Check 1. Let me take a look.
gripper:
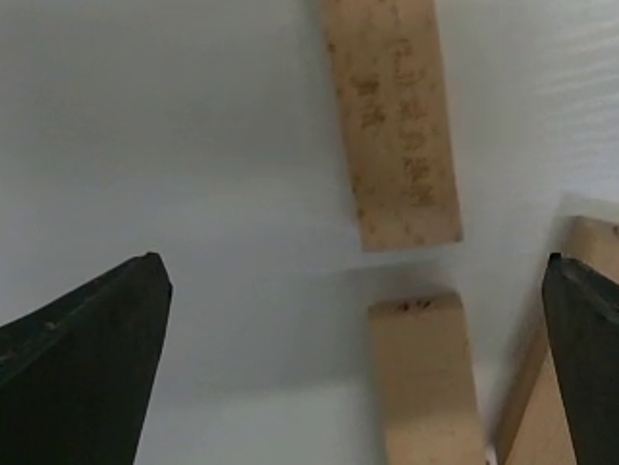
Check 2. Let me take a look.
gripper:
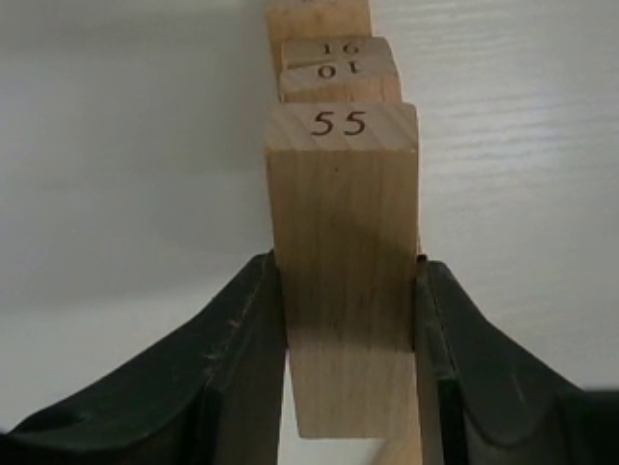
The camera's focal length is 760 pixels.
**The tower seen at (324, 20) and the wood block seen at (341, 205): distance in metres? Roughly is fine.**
0.06 meters

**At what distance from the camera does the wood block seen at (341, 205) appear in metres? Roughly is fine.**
0.13 meters

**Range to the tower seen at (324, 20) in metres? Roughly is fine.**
0.17 meters

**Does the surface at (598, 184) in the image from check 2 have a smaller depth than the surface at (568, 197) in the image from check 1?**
Nope

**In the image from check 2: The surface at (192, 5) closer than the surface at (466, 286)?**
Yep

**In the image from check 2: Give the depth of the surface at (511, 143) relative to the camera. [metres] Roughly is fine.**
0.21 meters

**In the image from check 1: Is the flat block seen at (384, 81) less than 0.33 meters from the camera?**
Yep

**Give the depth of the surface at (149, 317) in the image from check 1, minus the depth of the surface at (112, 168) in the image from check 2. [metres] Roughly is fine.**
-0.06 meters

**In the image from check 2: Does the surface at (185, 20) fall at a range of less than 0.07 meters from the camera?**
Nope

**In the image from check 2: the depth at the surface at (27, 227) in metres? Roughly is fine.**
0.21 meters

